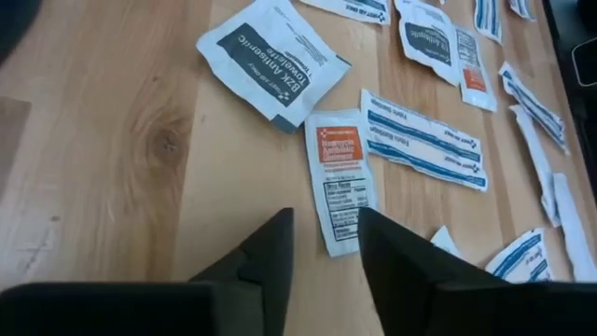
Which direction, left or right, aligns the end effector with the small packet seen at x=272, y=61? left
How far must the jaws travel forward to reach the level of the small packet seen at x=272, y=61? 3.6 centimeters
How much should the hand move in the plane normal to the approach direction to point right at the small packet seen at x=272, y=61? left by 2.2 centimeters; up by 5.5 centimeters
